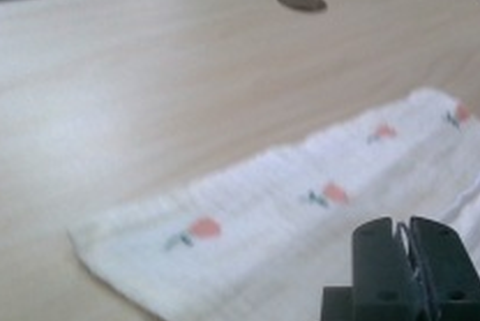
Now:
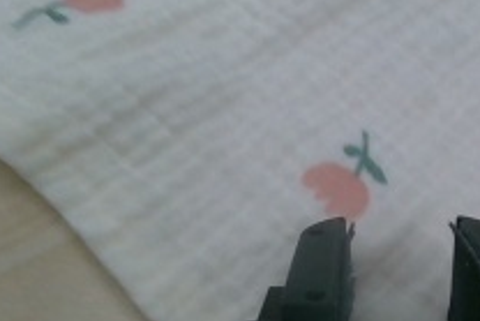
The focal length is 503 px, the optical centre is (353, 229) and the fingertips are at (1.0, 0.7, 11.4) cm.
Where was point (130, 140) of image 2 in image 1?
[232, 311]
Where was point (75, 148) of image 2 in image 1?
[203, 317]
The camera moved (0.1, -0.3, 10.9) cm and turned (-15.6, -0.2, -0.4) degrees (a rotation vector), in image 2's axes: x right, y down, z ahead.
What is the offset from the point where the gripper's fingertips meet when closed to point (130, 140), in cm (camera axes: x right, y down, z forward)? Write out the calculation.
Match in image 1: (232, 311)
Lens distortion: small
Corrected for the turn = (232, 311) rotated by (15.6, 0.2, 0.4) degrees = (235, 172)
Parallax in x = 235 - 130 = 105 px
Pixels from centre = 235 - 353 = -118 px
Depth = (focal length * move right - pixels from centre * move ahead) / parallax = (503 * 0.1 - (-118) * 10.9) / 105 = (50.3 - (-1286.2)) / 105 = 1336.5 / 105 = 12.7 cm
Right of the camera = (x - centre x) * depth / focal length = (130 - 353) * 12.7 / 503 = -5.6 cm
Down from the camera = (y - centre y) * depth / focal length = (140 - 229) * 12.7 / 503 = -2.2 cm
Offset = (right, down, depth) - fingertips = (-5.6, -2.2, 12.7) - (1.0, 0.7, 11.4) = (-6.6, -2.9, 1.3) cm
Between the fingers? no
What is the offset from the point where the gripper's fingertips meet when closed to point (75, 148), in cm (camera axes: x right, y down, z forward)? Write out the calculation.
Match in image 1: (203, 317)
Lens distortion: small
Corrected for the turn = (203, 317) rotated by (15.6, 0.2, 0.4) degrees = (206, 178)
Parallax in x = 206 - 75 = 131 px
Pixels from centre = 206 - 353 = -147 px
Depth = (focal length * move right - pixels from centre * move ahead) / parallax = (503 * 0.1 - (-147) * 10.9) / 131 = (50.3 - (-1602.3)) / 131 = 1652.6 / 131 = 12.6 cm
Right of the camera = (x - centre x) * depth / focal length = (75 - 353) * 12.6 / 503 = -7.0 cm
Down from the camera = (y - centre y) * depth / focal length = (148 - 229) * 12.6 / 503 = -2.0 cm
Offset = (right, down, depth) - fingertips = (-7.0, -2.0, 12.6) - (1.0, 0.7, 11.4) = (-8.0, -2.7, 1.2) cm
Between the fingers? no
